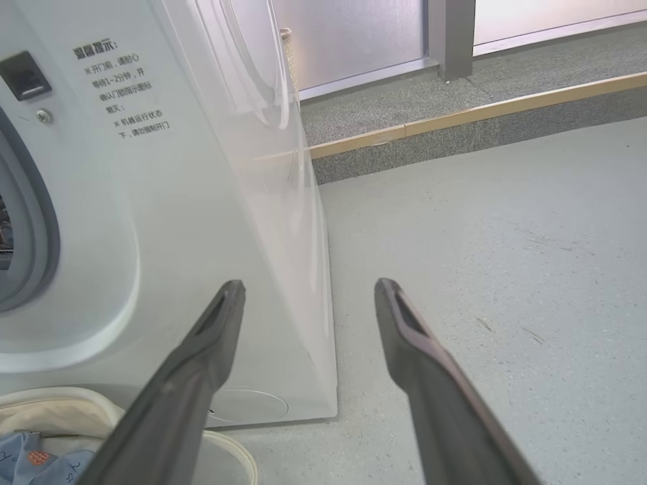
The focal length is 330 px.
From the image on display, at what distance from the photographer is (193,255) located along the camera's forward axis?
0.232 metres

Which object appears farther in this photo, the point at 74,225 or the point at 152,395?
the point at 74,225

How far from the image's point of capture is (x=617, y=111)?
0.846 meters

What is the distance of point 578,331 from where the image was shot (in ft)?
1.641

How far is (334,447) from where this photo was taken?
43.9 centimetres

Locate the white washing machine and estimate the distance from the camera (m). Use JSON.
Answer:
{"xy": [182, 202], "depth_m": 0.202}

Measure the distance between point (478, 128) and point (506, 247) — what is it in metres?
0.379

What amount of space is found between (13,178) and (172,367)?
22.6 cm

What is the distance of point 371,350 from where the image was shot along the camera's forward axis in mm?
538

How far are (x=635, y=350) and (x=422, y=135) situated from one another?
62.4cm

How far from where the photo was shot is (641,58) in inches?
33.24

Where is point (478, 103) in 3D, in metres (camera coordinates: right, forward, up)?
(0.395, 0.851, 0.356)

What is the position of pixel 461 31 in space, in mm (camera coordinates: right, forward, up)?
(385, 918, 587)

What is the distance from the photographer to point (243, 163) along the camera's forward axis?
0.217 m

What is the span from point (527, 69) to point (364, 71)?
0.468 metres

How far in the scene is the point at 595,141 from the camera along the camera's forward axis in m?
0.839

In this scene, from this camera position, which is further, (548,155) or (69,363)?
(548,155)

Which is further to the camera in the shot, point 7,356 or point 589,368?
point 589,368
